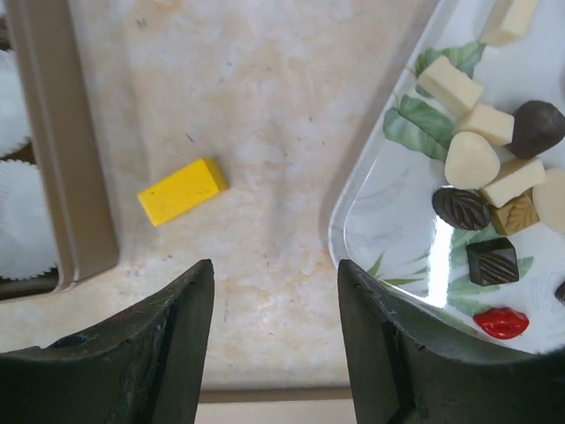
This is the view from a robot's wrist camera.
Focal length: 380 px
one word, left or right: which side of the dark chocolate at (493, 256) is the brown box at (32, 31) on in the picture?
left
In the camera image, which side of the leaf-print tray at (388, 234) is the hand on: right or left?
left
Tell me whether the leaf-print tray at (388, 234) needs to go down or up in the image to reach the brown box at (32, 31).
up
